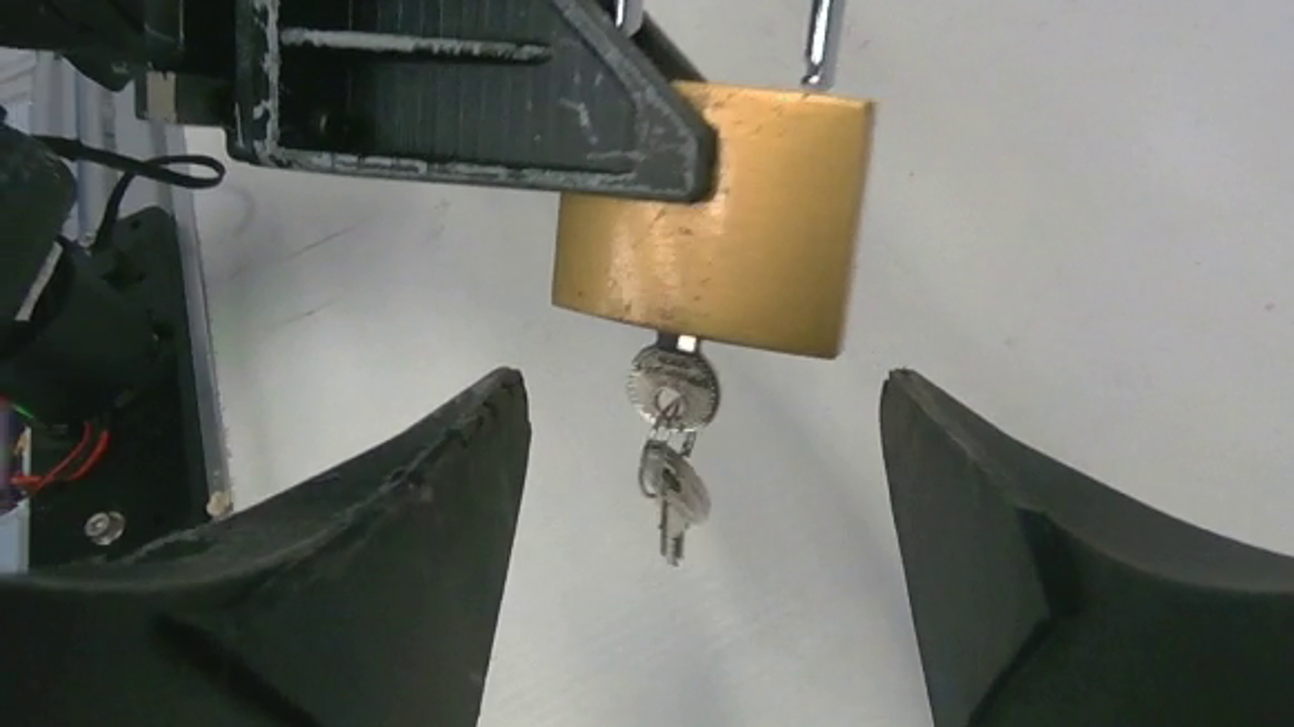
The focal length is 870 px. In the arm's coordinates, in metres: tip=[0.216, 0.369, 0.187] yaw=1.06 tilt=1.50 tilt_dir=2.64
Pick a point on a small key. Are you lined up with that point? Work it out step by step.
Small key: at (674, 390)
Spot straight below the gripper: (800, 637)
Gap right in the image ≈ -0.009 m
Gap up in the image ≈ 0.009 m
Image right, in the arm's axes = (cos(yaw), sin(yaw)) = (cos(1.06), sin(1.06)) = (0.489, 0.872)
Image up, in the arm's axes = (-sin(yaw), cos(yaw)) = (-0.872, 0.489)
Move = gap right * image right + gap up * image up = -0.009 * (0.489, 0.872) + 0.009 * (-0.872, 0.489) = (-0.012, -0.003) m
Target = tip + move = (0.216, 0.369) + (-0.012, -0.003) = (0.204, 0.366) m
Length of the move = sqrt((-0.012)^2 + (-0.003)^2) = 0.012 m
Lined up (within 0.02 m)? 0.012 < 0.02, so yes
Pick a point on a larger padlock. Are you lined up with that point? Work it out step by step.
Larger padlock: at (748, 267)
Spot straight below the gripper: (800, 637)
Gap right in the image ≈ 0.008 m (as if seen from straight overhead; perspective puts the point's pixel left of the landing spot)
Gap up in the image ≈ 0.018 m
Image right, in the arm's axes = (cos(yaw), sin(yaw)) = (cos(1.06), sin(1.06)) = (0.489, 0.872)
Image up, in the arm's axes = (-sin(yaw), cos(yaw)) = (-0.872, 0.489)
Move = gap right * image right + gap up * image up = 0.008 * (0.489, 0.872) + 0.018 * (-0.872, 0.489) = (-0.012, 0.016) m
Target = tip + move = (0.216, 0.369) + (-0.012, 0.016) = (0.204, 0.385) m
Length of the move = sqrt((-0.012)^2 + 0.016^2) = 0.02000 m
Lined up (within 0.02 m)? 0.02000 >= 0.02, so no
